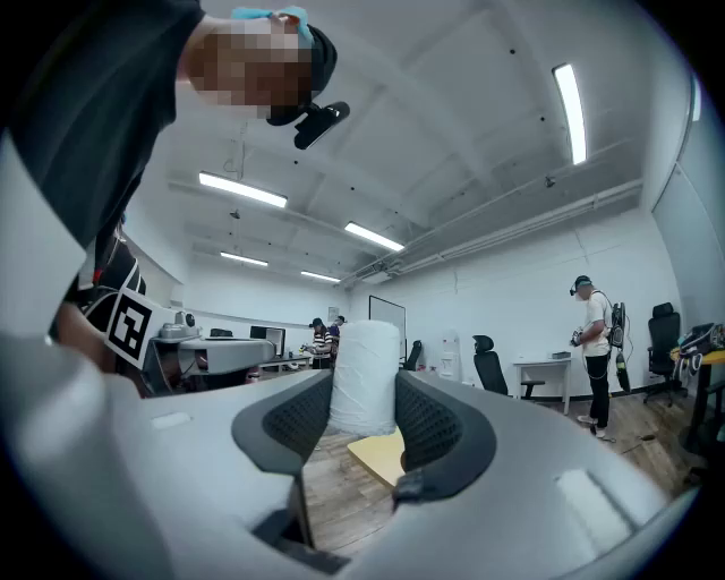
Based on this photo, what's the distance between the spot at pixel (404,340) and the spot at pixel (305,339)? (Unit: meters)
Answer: 3.483 meters
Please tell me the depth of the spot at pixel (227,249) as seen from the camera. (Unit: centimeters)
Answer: 367.9 centimeters
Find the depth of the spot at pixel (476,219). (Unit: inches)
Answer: 108.9 inches
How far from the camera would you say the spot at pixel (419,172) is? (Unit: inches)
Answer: 89.8 inches
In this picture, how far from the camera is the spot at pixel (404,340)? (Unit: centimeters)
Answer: 266.7 centimeters
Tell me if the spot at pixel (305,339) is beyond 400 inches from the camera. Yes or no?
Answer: no
